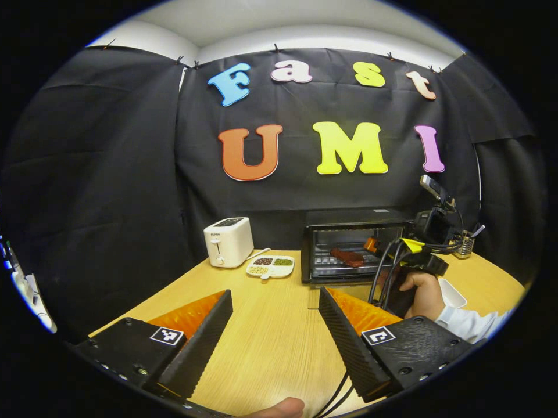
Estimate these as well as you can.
- What depth would a depth sensor at the camera report for the toaster @ <228, 240>?
- 550 mm
- Which is closer to where the photo was taken from, the spot at pixel <183, 331> or the spot at pixel <289, 119>?
- the spot at pixel <183, 331>
- Given the spot at pixel <286, 188> and the spot at pixel <218, 304>, return the one closer to the camera.
- the spot at pixel <218, 304>
- please estimate depth for the spot at pixel <319, 274>
- 462 mm
